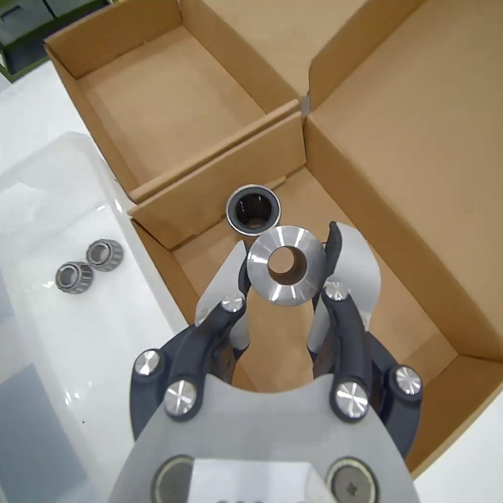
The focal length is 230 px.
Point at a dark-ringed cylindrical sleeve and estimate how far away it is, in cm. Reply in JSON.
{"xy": [254, 209], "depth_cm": 23.1}
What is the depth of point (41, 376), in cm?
24.0
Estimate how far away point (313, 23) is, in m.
0.262
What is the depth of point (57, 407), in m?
0.233
